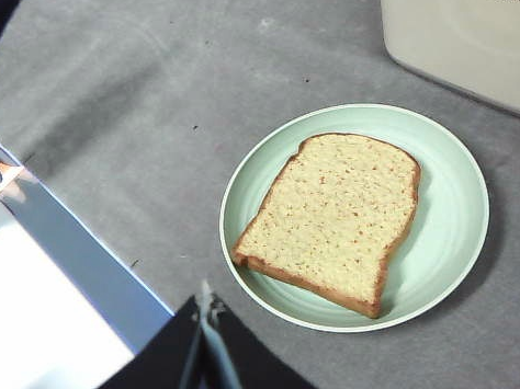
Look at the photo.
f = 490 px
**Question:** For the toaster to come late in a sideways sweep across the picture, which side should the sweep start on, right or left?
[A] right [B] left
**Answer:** [B]

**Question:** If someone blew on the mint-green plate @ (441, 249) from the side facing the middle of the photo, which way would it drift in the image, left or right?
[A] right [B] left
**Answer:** [A]

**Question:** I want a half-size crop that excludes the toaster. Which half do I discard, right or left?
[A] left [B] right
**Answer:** [B]

